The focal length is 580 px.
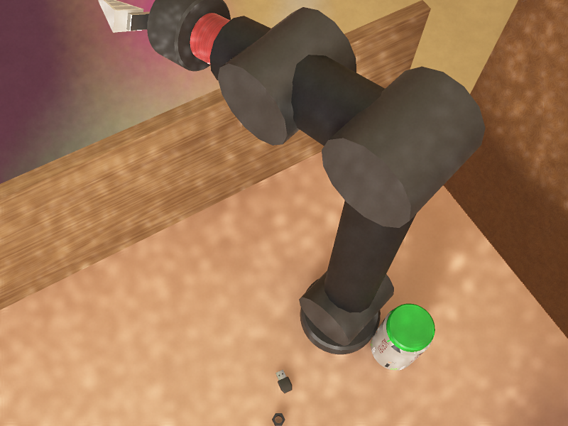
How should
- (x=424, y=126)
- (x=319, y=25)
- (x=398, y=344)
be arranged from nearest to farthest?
(x=424, y=126), (x=319, y=25), (x=398, y=344)

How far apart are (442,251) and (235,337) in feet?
1.182

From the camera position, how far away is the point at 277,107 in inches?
19.48

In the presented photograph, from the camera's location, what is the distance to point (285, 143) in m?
0.918

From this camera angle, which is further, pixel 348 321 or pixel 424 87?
pixel 348 321

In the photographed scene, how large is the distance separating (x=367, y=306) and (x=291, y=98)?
346mm

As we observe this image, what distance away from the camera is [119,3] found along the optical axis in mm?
598

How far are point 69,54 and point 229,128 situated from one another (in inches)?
65.32

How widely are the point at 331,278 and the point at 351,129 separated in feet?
0.992

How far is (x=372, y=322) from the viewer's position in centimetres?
84.0

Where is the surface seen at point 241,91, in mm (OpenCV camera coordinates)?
(-39, -111, 524)

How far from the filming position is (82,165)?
691mm

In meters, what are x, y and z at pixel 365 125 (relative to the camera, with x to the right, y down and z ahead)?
(0.061, -0.066, 0.430)

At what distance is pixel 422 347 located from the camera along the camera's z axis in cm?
74.0

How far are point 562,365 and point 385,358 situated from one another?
0.916 feet

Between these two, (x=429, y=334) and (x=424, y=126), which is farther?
(x=429, y=334)

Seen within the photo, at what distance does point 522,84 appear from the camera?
105.4cm

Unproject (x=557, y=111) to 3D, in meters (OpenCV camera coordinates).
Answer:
(0.481, -0.179, 1.010)

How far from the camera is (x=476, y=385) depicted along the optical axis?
839mm

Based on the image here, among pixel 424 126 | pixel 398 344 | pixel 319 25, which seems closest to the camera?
pixel 424 126

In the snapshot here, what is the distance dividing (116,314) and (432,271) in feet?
1.622

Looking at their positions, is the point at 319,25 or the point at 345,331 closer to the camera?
the point at 319,25

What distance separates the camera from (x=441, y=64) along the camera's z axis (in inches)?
88.28
